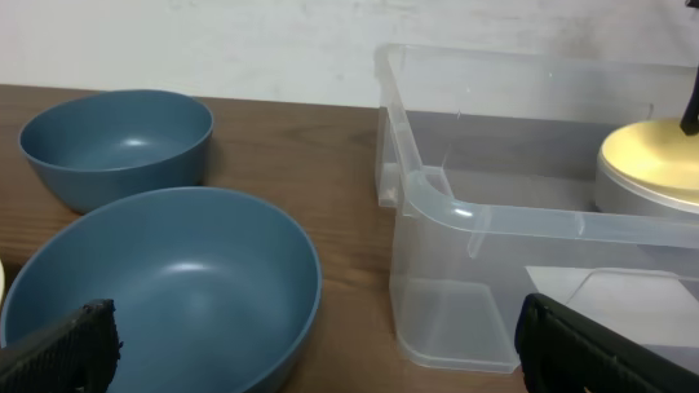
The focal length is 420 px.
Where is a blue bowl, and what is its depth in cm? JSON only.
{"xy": [115, 145], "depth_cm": 46.1}
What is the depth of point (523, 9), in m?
0.533
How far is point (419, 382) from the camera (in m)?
0.260
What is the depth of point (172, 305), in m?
0.295
